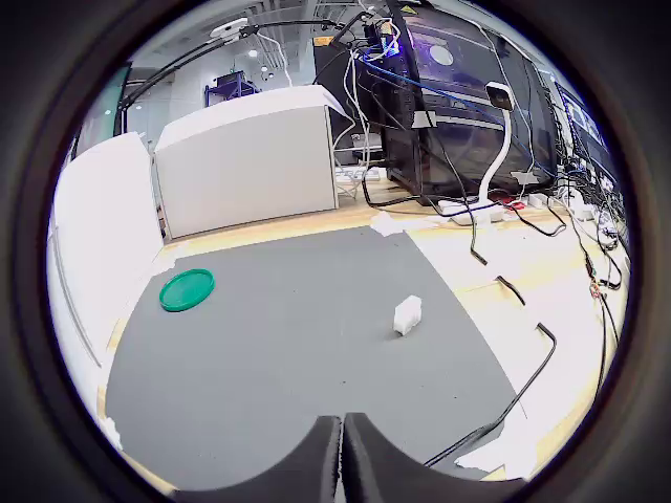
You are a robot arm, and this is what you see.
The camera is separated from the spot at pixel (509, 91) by 29.4 centimeters.
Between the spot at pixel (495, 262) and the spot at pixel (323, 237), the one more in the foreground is the spot at pixel (495, 262).
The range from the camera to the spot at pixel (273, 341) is 24.2 centimeters.
